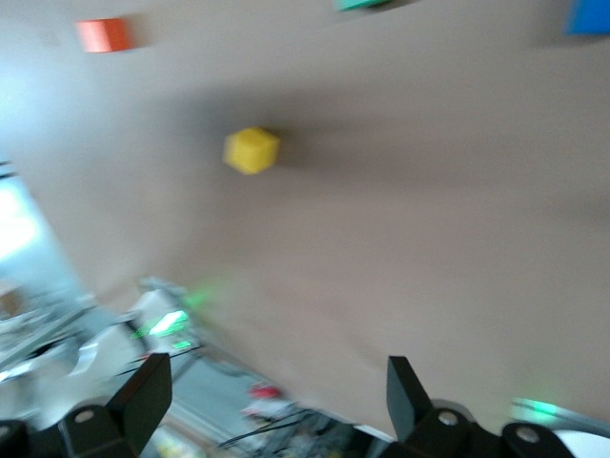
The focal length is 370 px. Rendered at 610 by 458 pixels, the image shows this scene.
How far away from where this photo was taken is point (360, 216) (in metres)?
0.562

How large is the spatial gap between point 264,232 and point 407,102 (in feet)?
1.183

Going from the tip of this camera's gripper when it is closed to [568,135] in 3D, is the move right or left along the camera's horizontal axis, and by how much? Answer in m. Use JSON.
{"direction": "right", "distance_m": 0.278}

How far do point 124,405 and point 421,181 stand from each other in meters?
0.439

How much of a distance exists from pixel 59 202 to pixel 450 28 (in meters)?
1.236

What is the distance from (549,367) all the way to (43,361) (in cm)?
102.3

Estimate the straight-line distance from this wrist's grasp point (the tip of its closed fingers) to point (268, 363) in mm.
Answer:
827

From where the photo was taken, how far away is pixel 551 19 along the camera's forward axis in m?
0.338

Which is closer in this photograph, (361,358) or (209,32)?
(209,32)

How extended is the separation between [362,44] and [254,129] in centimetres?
22.1

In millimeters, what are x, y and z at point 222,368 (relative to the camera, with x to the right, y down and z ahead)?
(-256, 416, 1107)

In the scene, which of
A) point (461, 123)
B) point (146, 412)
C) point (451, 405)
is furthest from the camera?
point (451, 405)

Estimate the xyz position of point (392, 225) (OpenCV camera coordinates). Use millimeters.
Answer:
(124, -7, 540)

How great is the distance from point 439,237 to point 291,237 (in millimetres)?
264

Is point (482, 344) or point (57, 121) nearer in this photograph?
point (482, 344)

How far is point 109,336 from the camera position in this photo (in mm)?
937

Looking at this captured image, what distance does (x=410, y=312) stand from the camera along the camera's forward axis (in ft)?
1.970

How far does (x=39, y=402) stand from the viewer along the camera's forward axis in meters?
0.818

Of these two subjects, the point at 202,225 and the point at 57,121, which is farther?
the point at 57,121

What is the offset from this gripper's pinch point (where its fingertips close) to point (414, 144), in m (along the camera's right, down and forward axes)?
(0.146, -0.168, 0.301)

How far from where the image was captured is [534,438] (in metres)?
0.093

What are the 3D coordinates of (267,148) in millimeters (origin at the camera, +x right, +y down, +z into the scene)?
(-61, -125, 563)

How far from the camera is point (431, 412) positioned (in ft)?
0.360

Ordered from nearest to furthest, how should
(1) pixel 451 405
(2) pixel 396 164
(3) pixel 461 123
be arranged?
(3) pixel 461 123 → (2) pixel 396 164 → (1) pixel 451 405

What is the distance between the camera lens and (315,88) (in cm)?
50.1

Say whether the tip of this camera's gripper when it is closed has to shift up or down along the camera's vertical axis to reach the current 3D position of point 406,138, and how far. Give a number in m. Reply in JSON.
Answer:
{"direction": "up", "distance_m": 0.176}

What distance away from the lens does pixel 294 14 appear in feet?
1.531
